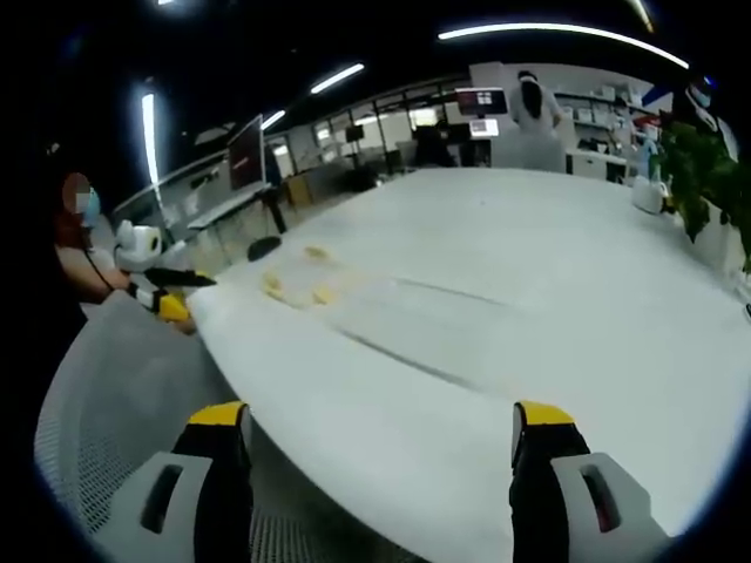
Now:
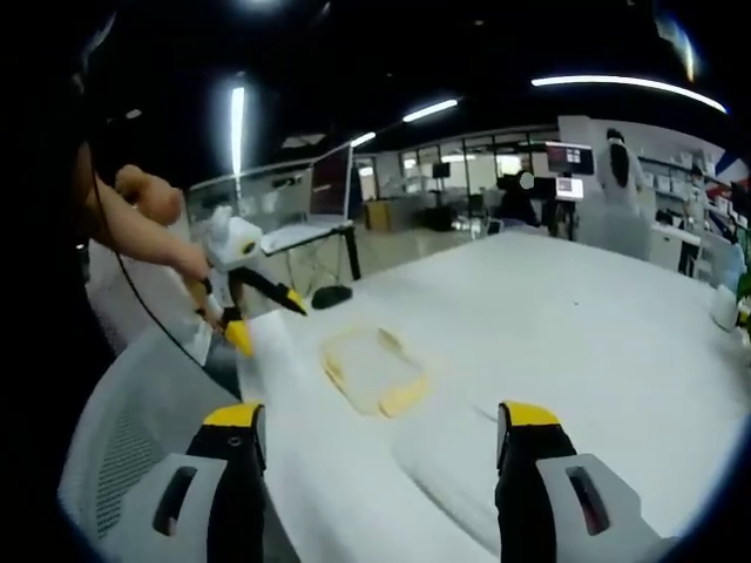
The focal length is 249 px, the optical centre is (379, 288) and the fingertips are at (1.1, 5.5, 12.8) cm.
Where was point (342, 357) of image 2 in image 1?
[278, 276]
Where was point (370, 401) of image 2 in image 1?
[306, 297]
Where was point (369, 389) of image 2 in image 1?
[304, 291]
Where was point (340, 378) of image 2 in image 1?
[279, 289]
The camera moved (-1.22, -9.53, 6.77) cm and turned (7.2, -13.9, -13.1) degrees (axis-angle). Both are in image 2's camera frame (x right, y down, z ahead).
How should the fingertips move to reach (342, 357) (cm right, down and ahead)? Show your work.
Same point in image 1: (278, 276)
Lens distortion: small
Without the rotation = (278, 276) rotated by (-7.2, 13.9, 13.1) degrees = (344, 292)
Parallax in y = 292 - 357 = -65 px
Pixels from centre = 292 - 288 = 4 px
Depth = (focal length * move down - pixels from centre * move ahead) / parallax = (249 * (-9.53) - 4 * 6.77) / (-65) = (-2372.97 - 27.08) / (-65) = -2400.05 / (-65) = 36.9 cm
Right of the camera ≈ -5.7 cm
Down from the camera ≈ 10.6 cm
Offset = (right, down, depth) - fingertips = (-5.7, 10.6, 36.9) - (1.1, 5.5, 12.8) = (-6.8, 5.1, 24.1) cm
Would the fingertips close on that exact spot? no
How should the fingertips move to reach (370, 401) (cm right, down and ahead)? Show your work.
Same point in image 1: (306, 297)
Lens distortion: too large to triangulate
Depth by eye ≈ 28.4 cm
Right of the camera ≈ -1.1 cm
Down from the camera ≈ 14.0 cm
Offset = (right, down, depth) - fingertips = (-1.1, 14.0, 28.4) - (1.1, 5.5, 12.8) = (-2.2, 8.5, 15.6) cm
Would the fingertips close on that exact spot? no
